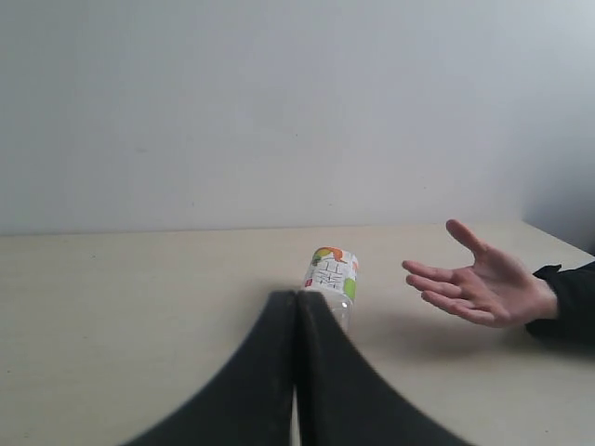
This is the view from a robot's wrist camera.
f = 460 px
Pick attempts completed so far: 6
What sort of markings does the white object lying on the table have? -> Colourful green, red and yellow markings.
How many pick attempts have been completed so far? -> 6 pick attempts
Estimate the camera's range to the point at [273, 346]. [cm] -> 8.7 centimeters
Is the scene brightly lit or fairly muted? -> The lighting is soft and fairly muted, with no harsh glare on the table.
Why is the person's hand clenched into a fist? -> It isn't; the hand is open.
What's the camera's distance to the point at [333, 275] (cm)? -> 51.9 centimeters
